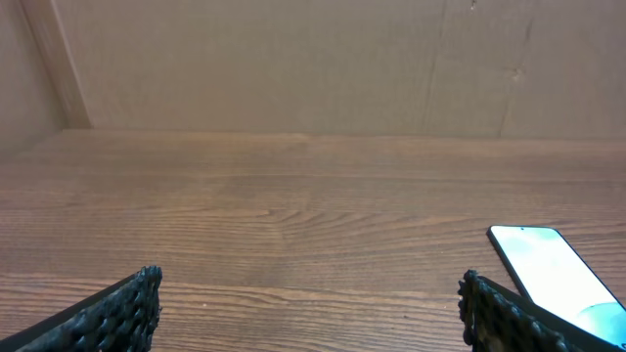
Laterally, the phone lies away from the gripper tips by 228 millimeters to the right.
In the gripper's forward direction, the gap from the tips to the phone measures 154 millimeters.
